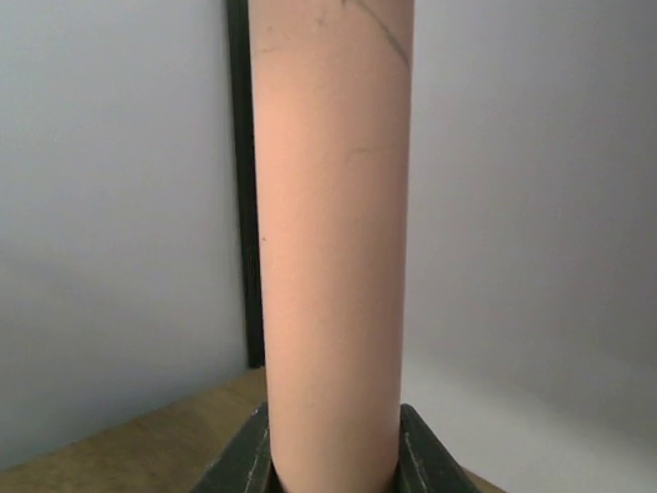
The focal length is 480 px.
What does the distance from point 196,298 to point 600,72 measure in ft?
1.972

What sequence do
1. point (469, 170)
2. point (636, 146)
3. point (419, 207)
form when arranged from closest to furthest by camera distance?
1. point (636, 146)
2. point (469, 170)
3. point (419, 207)

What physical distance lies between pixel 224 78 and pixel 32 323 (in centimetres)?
42.5

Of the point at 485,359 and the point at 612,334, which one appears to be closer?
the point at 612,334

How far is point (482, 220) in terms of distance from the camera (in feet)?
1.540

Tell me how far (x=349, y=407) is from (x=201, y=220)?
693mm

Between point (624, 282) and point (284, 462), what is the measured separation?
396 millimetres

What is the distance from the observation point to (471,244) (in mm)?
484

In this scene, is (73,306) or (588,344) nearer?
(588,344)

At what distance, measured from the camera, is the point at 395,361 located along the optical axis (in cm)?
7.0

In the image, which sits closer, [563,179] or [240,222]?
[563,179]

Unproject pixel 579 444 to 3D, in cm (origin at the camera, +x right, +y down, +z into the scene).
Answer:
(23.0, 18.1, 43.2)

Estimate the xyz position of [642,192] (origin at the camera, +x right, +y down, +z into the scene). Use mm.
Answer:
(238, -41, 363)

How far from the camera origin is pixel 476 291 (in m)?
0.489

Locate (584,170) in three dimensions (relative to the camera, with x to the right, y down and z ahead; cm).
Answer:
(20.9, -6.2, 39.2)

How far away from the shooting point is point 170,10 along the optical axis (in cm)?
64.3

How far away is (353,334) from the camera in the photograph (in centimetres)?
6.4

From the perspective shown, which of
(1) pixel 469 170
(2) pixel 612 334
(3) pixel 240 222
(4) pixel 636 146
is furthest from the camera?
(3) pixel 240 222

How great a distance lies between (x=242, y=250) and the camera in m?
0.777

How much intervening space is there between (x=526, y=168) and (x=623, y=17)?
129 millimetres

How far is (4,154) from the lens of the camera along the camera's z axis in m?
0.547

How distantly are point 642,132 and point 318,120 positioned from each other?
1.269 feet

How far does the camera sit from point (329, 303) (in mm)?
62
